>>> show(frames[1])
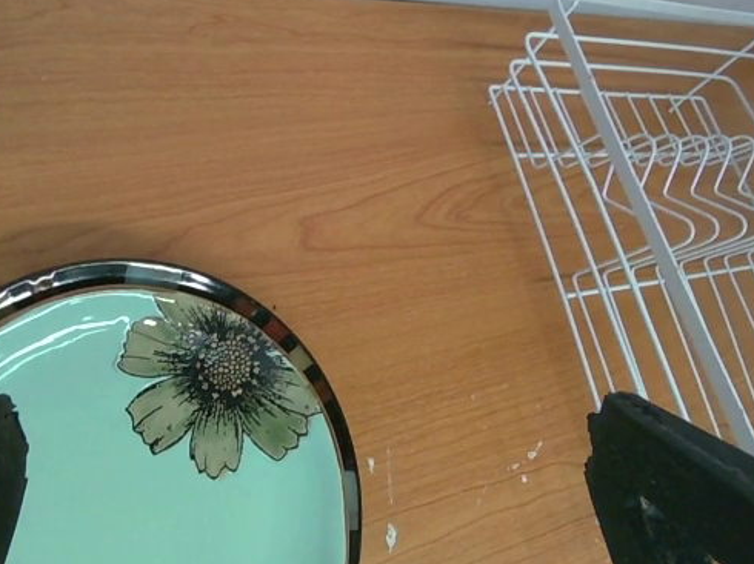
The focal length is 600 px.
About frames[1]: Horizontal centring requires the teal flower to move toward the right.
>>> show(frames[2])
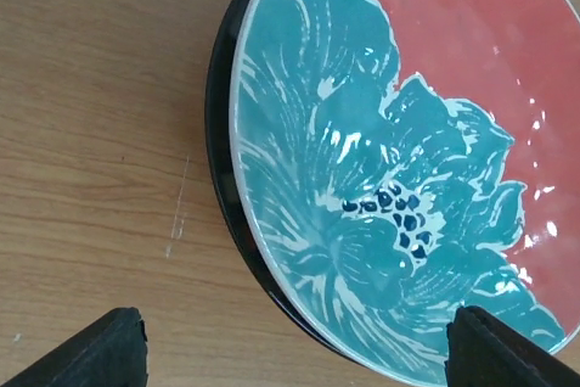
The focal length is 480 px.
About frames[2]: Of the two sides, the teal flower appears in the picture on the right.
